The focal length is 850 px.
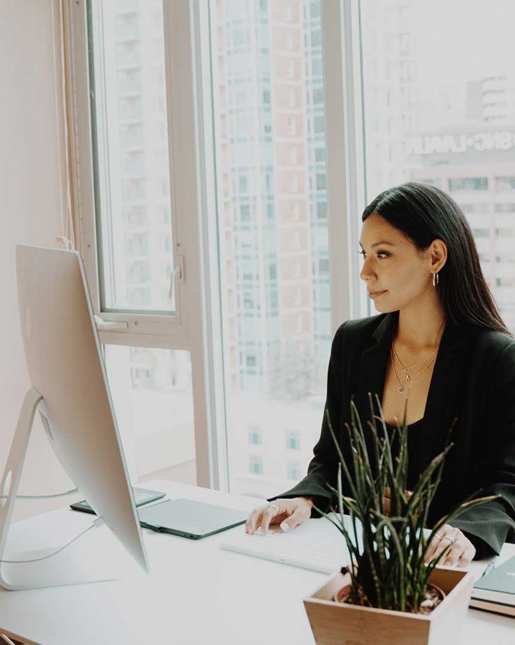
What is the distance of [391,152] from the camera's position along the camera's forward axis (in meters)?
2.53

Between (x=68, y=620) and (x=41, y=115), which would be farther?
(x=41, y=115)

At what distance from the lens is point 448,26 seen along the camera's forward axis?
2.37m

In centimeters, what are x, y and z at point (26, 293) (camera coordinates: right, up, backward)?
(-40, 5, -145)

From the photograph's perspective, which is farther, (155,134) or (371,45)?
(155,134)

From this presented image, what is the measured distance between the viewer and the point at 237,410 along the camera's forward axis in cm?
300

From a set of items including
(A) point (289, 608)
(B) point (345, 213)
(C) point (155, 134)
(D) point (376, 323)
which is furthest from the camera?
(C) point (155, 134)

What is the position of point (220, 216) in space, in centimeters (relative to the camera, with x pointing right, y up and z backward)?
(-13, 37, -297)

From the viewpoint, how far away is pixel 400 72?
248 centimetres

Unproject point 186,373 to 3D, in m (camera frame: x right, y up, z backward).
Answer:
(-0.27, -0.19, -3.17)

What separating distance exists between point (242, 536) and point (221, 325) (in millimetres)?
1437

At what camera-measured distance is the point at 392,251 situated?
6.57 feet

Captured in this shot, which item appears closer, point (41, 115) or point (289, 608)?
point (289, 608)

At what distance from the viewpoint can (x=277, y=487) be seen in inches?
115

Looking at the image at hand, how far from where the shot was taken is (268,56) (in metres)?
2.76

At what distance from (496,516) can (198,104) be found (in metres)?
1.86

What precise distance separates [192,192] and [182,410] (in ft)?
2.74

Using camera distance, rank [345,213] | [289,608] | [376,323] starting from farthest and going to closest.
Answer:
[345,213]
[376,323]
[289,608]

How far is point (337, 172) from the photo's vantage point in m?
2.59

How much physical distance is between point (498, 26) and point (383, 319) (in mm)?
872

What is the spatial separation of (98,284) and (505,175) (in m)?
1.72

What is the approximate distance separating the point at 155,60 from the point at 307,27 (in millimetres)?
697

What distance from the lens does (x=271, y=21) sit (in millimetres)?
2740
